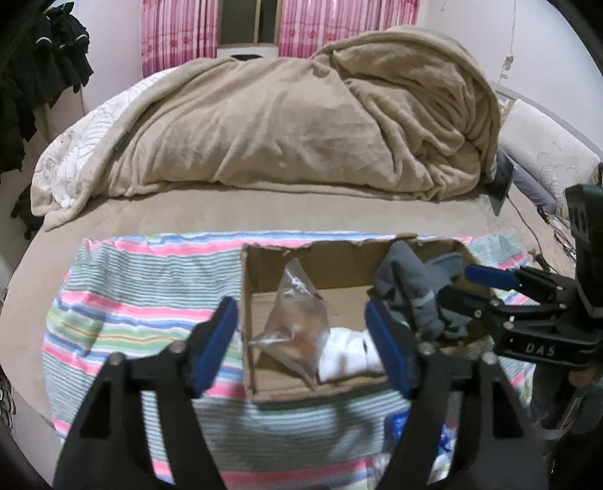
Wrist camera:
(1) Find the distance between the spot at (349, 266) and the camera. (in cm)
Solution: The distance between the lens and the spot at (349, 266) is 23.0 centimeters.
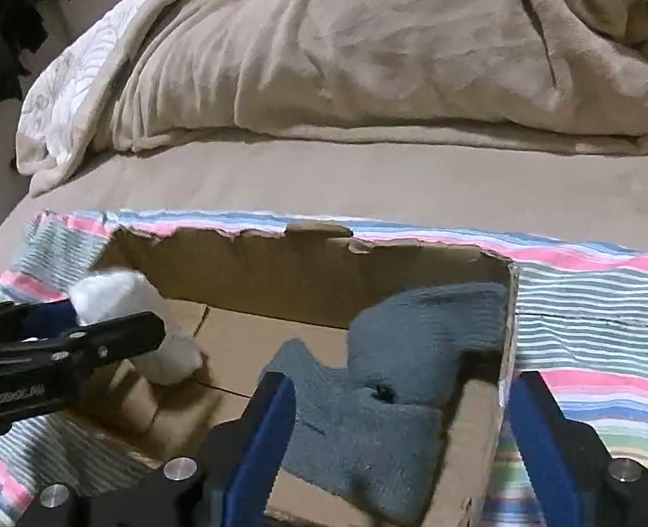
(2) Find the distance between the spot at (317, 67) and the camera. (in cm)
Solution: The distance between the lens and the spot at (317, 67) is 40.5 centimeters.
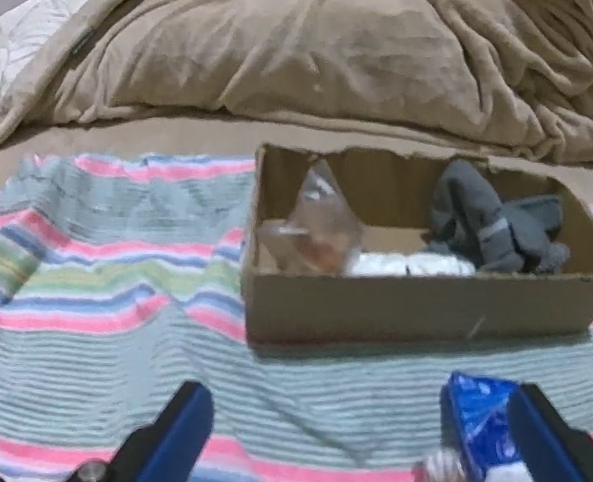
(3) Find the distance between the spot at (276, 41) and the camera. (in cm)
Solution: The distance between the lens and the spot at (276, 41) is 45.2 centimeters.
